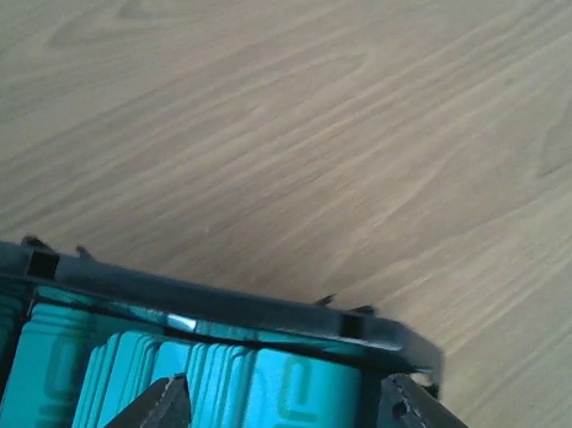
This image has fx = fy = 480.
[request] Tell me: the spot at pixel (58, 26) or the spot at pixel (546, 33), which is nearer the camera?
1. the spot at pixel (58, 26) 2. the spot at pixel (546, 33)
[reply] 1.
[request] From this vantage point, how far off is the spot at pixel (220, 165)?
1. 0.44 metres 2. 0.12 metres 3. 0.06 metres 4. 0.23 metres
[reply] 4.
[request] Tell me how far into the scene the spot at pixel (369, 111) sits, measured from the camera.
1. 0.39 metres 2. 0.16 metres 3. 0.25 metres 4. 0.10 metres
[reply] 3.
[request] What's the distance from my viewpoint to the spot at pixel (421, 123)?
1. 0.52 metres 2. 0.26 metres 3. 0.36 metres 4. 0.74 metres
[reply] 2.
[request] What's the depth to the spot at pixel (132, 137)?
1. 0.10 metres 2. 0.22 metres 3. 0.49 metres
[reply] 2.
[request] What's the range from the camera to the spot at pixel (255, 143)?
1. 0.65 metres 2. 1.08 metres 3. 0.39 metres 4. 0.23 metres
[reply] 4.
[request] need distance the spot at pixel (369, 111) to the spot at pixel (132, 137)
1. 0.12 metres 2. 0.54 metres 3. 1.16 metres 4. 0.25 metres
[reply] 1.
